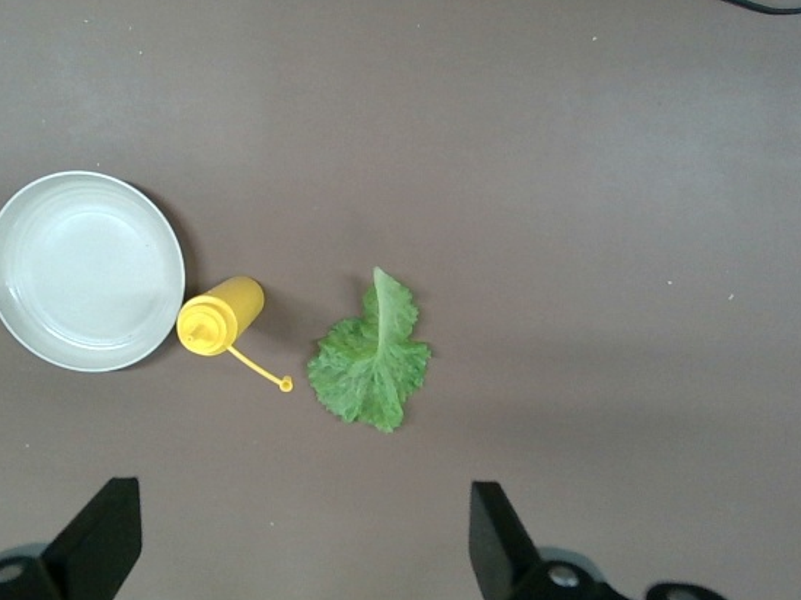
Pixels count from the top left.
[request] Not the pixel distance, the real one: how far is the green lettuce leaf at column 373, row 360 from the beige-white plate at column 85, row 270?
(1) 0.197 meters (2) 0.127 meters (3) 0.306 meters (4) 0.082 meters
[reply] (3)
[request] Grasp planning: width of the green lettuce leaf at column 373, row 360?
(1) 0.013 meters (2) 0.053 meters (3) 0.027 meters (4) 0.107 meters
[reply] (4)
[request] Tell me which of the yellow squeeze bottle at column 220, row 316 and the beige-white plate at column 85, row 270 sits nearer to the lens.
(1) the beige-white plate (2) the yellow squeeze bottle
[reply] (2)
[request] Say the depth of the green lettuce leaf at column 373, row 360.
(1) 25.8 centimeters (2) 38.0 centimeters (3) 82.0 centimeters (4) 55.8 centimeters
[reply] (4)
